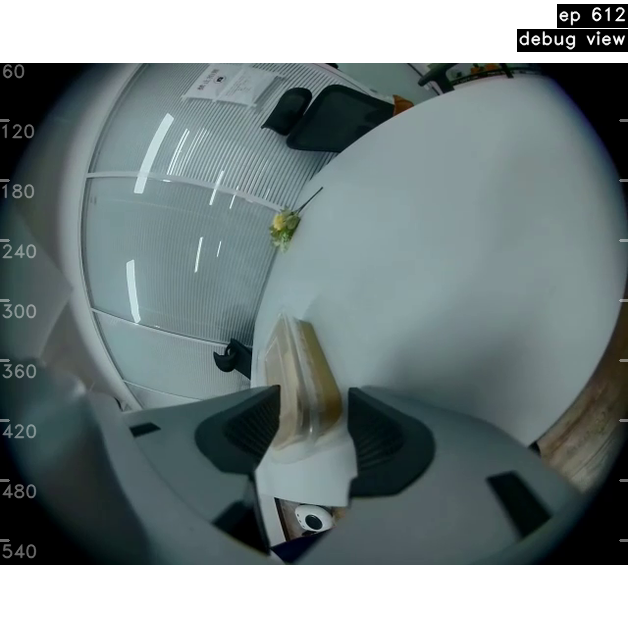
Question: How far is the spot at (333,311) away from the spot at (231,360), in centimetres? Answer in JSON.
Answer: {"value_cm": 104.9}

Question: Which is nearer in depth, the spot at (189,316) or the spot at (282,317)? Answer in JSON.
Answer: {"value": "spot at (282,317)"}

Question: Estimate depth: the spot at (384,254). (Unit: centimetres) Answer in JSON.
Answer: {"value_cm": 12.9}

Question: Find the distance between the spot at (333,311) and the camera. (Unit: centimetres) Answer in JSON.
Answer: {"value_cm": 18.6}

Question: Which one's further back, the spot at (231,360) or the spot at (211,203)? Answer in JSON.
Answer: {"value": "spot at (231,360)"}

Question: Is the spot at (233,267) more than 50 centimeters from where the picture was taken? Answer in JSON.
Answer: {"value": true}

